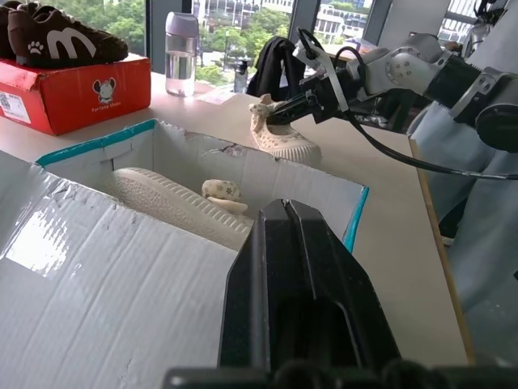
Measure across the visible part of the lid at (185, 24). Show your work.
True size ≈ 5.9 cm
Edge pixels: (166, 23), (198, 26)
Apparent size = sqrt((198 - 166)^2 + (26 - 23)^2) = 32 px
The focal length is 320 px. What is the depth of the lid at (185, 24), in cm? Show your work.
Depth = focal length * true size / apparent size = 320 * 5.9 / 32 = 59.0 cm
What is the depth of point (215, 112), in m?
0.620
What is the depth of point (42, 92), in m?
0.394
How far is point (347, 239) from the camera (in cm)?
19.9
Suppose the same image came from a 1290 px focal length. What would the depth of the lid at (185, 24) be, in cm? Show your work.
Depth = focal length * true size / apparent size = 1290 * 5.9 / 32 = 237.8 cm
